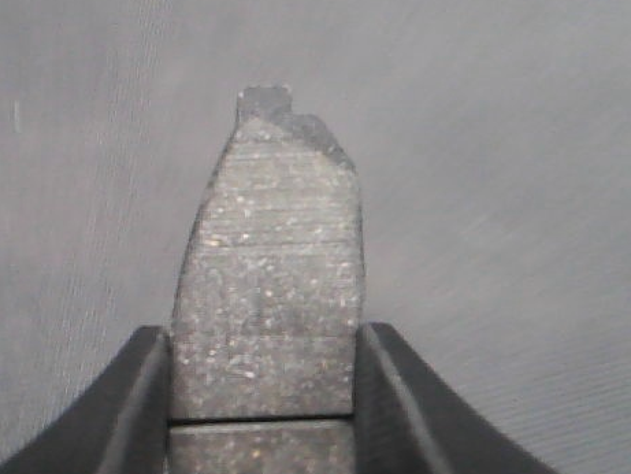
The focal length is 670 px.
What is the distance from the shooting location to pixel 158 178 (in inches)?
9.24

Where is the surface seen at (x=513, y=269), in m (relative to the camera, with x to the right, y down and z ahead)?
(0.075, 0.012, 0.266)

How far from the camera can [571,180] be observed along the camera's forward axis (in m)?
0.285

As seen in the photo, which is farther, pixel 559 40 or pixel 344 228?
pixel 559 40

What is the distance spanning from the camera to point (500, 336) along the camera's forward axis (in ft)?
0.840

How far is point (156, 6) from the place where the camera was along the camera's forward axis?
254 millimetres

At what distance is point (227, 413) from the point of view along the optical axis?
113 mm

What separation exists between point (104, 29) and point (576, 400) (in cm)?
22.0

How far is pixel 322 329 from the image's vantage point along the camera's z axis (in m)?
0.120

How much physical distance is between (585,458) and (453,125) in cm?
13.1

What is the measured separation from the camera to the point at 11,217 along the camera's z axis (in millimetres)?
217

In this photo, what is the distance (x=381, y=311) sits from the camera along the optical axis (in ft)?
0.804

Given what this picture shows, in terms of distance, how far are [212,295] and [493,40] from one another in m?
0.220

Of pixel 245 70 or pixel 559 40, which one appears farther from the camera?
pixel 559 40

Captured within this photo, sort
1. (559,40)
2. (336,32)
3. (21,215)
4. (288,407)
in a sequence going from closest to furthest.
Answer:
1. (288,407)
2. (21,215)
3. (336,32)
4. (559,40)

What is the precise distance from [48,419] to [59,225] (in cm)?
6.1

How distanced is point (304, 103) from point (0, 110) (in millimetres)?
110

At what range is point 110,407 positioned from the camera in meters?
0.091

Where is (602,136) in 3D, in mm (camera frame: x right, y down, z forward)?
(121, -43, 296)

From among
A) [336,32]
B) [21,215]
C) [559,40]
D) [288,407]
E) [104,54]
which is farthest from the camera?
[559,40]

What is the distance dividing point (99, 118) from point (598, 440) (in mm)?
212

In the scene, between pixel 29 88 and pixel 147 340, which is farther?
pixel 29 88

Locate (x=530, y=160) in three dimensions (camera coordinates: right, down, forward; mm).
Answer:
(87, -31, 282)
